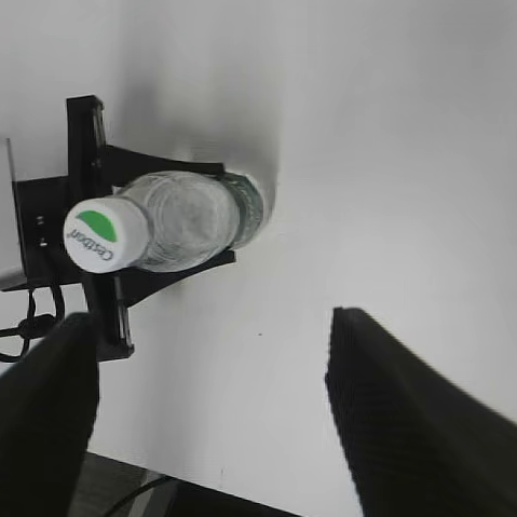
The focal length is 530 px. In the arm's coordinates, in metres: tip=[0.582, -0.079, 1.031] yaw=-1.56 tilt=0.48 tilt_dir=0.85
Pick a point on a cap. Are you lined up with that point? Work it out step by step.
Cap: pixel (101, 234)
Where the gripper would land: (344, 237)
Error right in the picture ≈ -0.078 m
Error up in the picture ≈ 0.017 m
Picture right, in the arm's axes = (cos(yaw), sin(yaw)) = (cos(-1.56), sin(-1.56)) = (0.011, -1.000)
Picture up, in the arm's axes = (-sin(yaw), cos(yaw)) = (1.000, 0.011)
Move = error right * picture right + error up * picture up = -0.078 * (0.011, -1.000) + 0.017 * (1.000, 0.011) = (0.016, 0.078) m
Target = tip + move = (0.582, -0.079) + (0.016, 0.078) = (0.598, -0.001) m
Distance to move = sqrt(0.016^2 + 0.078^2) = 0.080 m
Lined up (within 0.02 m)? 0.080 >= 0.02, so no
